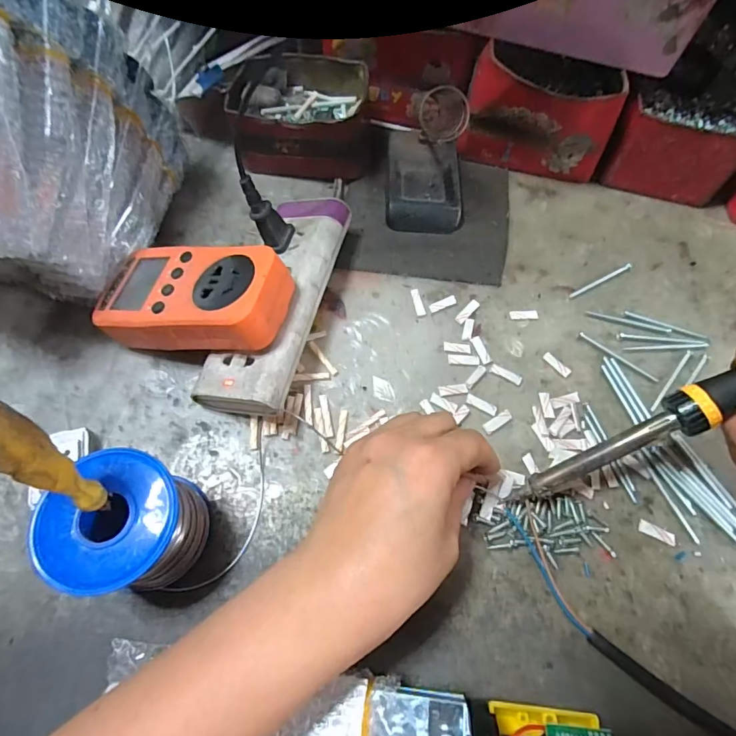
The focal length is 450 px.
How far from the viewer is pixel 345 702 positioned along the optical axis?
21.2 cm

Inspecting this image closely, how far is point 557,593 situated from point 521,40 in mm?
390

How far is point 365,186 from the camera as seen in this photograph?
0.394m

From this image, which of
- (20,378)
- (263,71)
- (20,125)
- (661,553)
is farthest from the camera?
(263,71)

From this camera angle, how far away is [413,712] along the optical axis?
0.205 metres

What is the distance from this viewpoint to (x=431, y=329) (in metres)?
0.334

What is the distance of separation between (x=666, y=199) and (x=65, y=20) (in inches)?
18.34

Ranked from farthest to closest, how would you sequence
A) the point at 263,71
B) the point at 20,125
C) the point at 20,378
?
the point at 263,71
the point at 20,378
the point at 20,125

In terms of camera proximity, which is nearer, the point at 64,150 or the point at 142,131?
the point at 64,150

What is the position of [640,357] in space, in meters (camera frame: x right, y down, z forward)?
(0.202, -0.008, 0.331)

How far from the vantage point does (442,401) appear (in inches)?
12.09

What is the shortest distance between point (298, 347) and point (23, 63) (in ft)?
0.704

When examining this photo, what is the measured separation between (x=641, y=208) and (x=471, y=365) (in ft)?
0.767

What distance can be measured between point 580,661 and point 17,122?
42.3cm

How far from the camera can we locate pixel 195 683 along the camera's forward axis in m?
0.167

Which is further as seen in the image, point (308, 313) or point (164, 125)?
point (164, 125)

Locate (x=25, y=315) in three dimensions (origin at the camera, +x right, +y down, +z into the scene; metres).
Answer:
(-0.253, -0.039, 0.330)

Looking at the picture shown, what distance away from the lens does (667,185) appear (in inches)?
15.45

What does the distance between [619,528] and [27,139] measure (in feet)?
1.357

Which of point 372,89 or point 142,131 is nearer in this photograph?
point 142,131

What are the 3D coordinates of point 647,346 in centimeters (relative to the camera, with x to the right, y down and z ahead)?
(20.9, -1.6, 33.3)

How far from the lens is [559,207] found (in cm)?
39.5

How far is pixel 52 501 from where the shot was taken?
21.3cm
